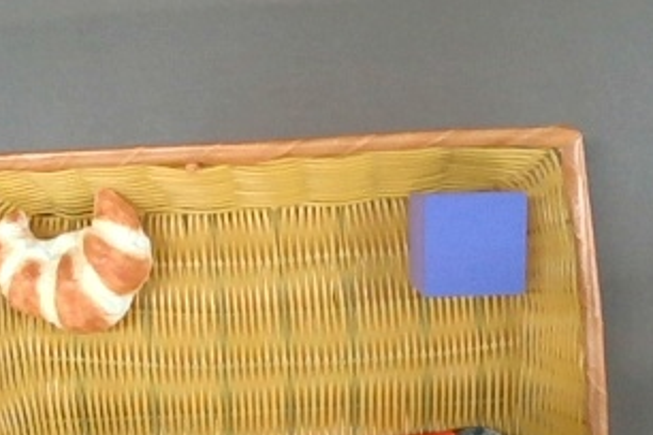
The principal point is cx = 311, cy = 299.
[request] Where in 3D space is the croissant, relative to the camera? Use the camera axes x right, y down, z forward and give the answer in metres.
[reply] (-0.144, -0.011, 0.504)
